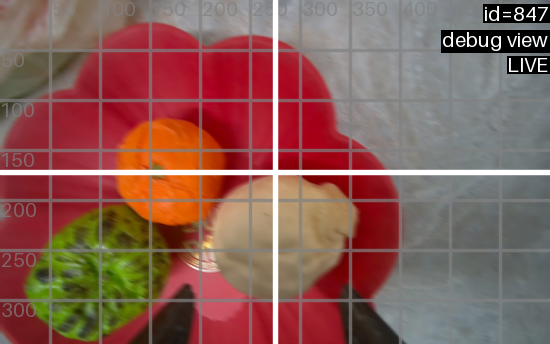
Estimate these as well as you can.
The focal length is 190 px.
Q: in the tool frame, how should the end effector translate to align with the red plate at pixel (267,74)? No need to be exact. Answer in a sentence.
The in-plane displacement between the gripper axis and the red plate at pixel (267,74) amounts to 0.00 m left and 0.09 m up.
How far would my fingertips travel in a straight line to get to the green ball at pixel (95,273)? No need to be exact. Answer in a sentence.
The Euclidean distance from the gripper fingertips to the green ball at pixel (95,273) is 0.10 m.
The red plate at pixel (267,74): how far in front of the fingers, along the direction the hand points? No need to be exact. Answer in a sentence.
The axial distance from the jaws to the red plate at pixel (267,74) is 0.07 m.
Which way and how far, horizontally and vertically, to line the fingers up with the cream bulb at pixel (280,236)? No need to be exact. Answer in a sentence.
Centering the claw on the cream bulb at pixel (280,236) means moving it 0.01 m right and 0.02 m up.
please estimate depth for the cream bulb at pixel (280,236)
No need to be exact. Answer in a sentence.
Looking through the camera, the cream bulb at pixel (280,236) is about 0.10 m away.
